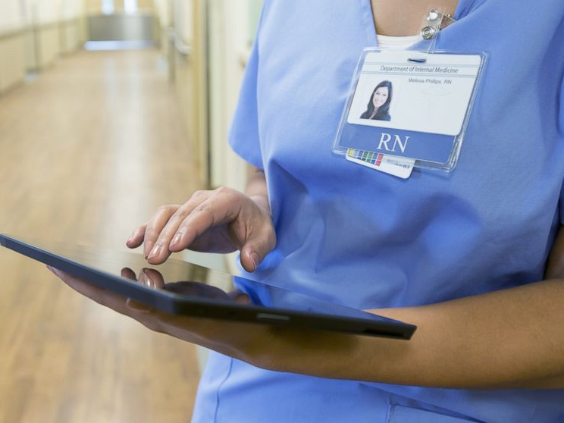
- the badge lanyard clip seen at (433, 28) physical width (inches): 0.5
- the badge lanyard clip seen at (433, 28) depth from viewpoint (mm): 604
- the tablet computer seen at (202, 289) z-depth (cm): 54.2
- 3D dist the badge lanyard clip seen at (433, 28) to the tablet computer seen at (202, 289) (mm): 237
